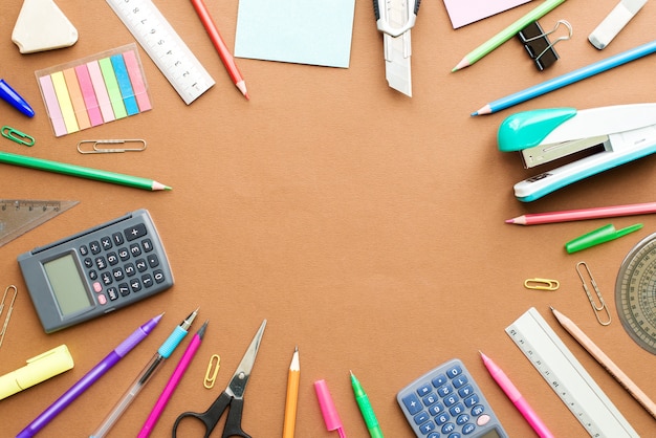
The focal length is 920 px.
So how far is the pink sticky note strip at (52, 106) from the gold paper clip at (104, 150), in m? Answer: Taking depth into account, the pink sticky note strip at (52, 106) and the gold paper clip at (104, 150) are 0.047 m apart.
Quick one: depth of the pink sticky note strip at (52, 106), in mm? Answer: The range from the camera to the pink sticky note strip at (52, 106) is 634 mm.
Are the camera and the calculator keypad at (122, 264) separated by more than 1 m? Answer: No
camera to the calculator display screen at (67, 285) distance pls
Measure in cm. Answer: The calculator display screen at (67, 285) sits 62.3 cm from the camera.
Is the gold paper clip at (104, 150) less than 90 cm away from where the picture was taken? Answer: Yes
